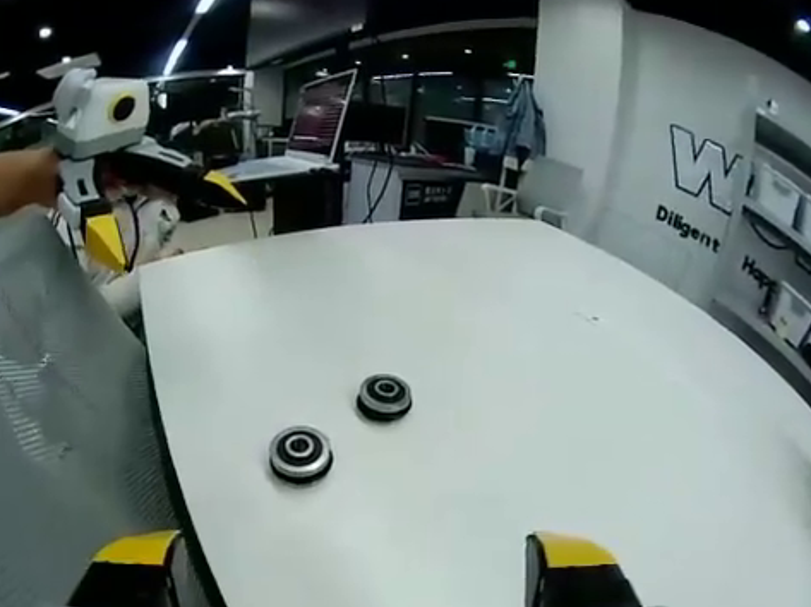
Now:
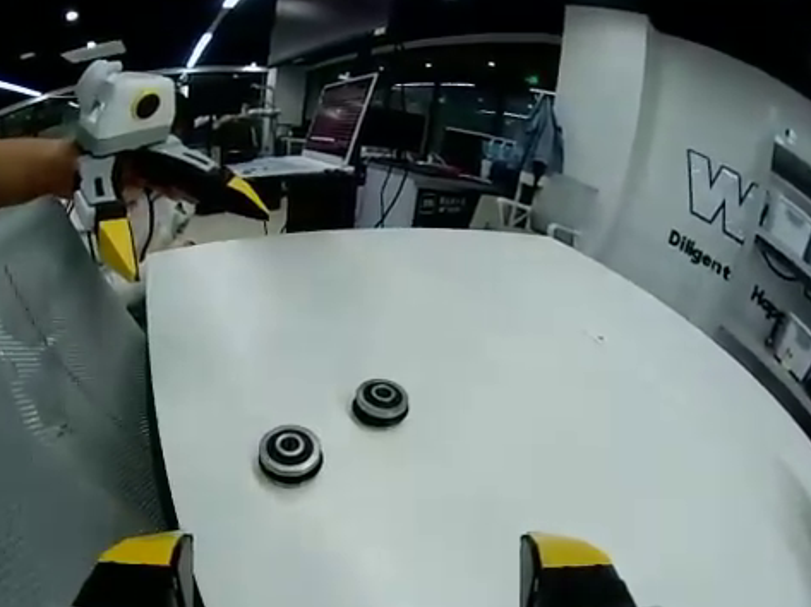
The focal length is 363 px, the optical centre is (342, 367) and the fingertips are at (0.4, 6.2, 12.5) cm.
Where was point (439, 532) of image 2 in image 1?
[449, 523]
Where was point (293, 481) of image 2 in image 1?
[304, 481]
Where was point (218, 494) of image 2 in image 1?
[232, 499]
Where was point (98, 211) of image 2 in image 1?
[83, 210]
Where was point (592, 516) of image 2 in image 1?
[594, 503]
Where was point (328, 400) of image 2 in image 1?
[333, 398]
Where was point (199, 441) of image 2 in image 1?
[208, 448]
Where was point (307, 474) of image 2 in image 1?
[318, 473]
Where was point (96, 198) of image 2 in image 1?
[80, 197]
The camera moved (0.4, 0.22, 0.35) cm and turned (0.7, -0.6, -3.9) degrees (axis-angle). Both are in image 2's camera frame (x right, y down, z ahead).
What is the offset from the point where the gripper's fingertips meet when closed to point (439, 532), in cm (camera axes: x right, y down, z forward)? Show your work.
Same point in image 1: (449, 523)
Lens distortion: too large to triangulate
Depth by eye ≈ 21.1 cm
Right of the camera ≈ 6.3 cm
Down from the camera ≈ 10.6 cm
From the fingertips = (right, down, depth) - fingertips = (6.3, 10.6, 21.1) - (0.4, 6.2, 12.5) = (5.9, 4.4, 8.6) cm
Between the fingers? no
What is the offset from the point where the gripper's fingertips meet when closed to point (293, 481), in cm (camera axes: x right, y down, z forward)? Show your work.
Same point in image 1: (304, 481)
Lens distortion: small
Corrected for the turn = (304, 481) rotated by (-0.7, 0.6, 3.9) degrees = (300, 483)
Parallax in x = 300 - 293 = 7 px, too small to triangulate
Depth by eye ≈ 22.7 cm
Right of the camera ≈ -3.2 cm
Down from the camera ≈ 7.5 cm
From the fingertips = (right, down, depth) - fingertips = (-3.2, 7.5, 22.7) - (0.4, 6.2, 12.5) = (-3.6, 1.3, 10.2) cm
Between the fingers? no
